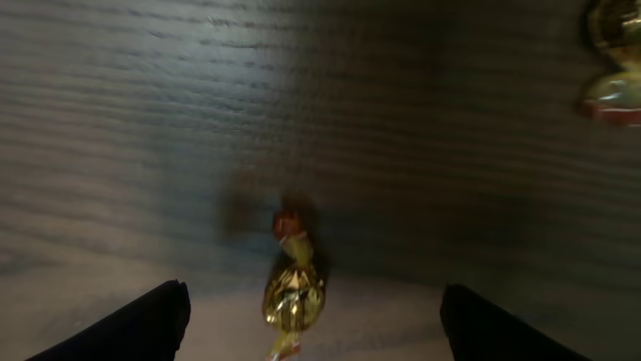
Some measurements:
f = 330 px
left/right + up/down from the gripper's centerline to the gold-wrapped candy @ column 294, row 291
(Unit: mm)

8 mm left, 7 mm down

